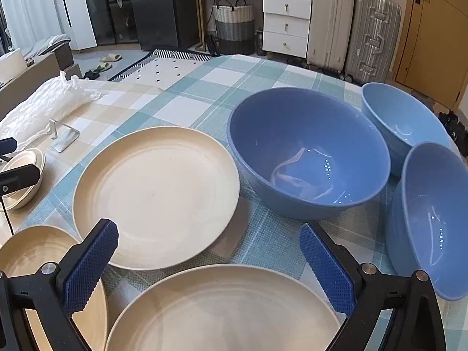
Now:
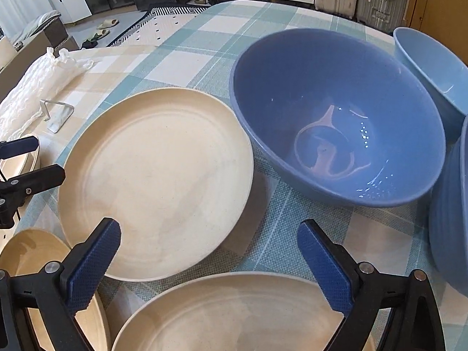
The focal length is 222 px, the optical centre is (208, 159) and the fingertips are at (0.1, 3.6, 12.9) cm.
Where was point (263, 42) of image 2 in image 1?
[255, 97]
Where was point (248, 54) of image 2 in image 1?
[243, 106]
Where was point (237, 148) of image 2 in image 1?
[227, 178]
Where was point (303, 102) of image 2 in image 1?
[282, 143]
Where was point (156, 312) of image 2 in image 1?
[157, 296]
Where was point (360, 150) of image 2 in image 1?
[325, 180]
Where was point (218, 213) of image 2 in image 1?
[209, 223]
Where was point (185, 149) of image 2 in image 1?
[185, 176]
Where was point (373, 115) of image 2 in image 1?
[337, 154]
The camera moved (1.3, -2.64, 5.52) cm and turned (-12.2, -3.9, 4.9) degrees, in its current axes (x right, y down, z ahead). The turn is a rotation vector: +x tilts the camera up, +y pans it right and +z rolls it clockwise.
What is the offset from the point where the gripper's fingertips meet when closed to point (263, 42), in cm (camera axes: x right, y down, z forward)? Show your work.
In image 1: (255, 97)
Lens distortion: too large to triangulate
Depth by eye ≈ 15.2 cm
Right of the camera ≈ 4.3 cm
Down from the camera ≈ -9.1 cm
From the fingertips = (right, down, depth) − fingertips = (4.3, -9.1, 15.2) − (0.1, 3.6, 12.9) = (4.2, -12.7, 2.3) cm
Between the fingers? no
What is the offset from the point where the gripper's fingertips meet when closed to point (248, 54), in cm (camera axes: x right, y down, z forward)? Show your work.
In image 1: (243, 106)
Lens distortion: too large to triangulate
Depth by eye ≈ 14.9 cm
Right of the camera ≈ 3.0 cm
Down from the camera ≈ -7.8 cm
From the fingertips = (right, down, depth) − fingertips = (3.0, -7.8, 14.9) − (0.1, 3.6, 12.9) = (2.9, -11.4, 2.0) cm
Between the fingers? no
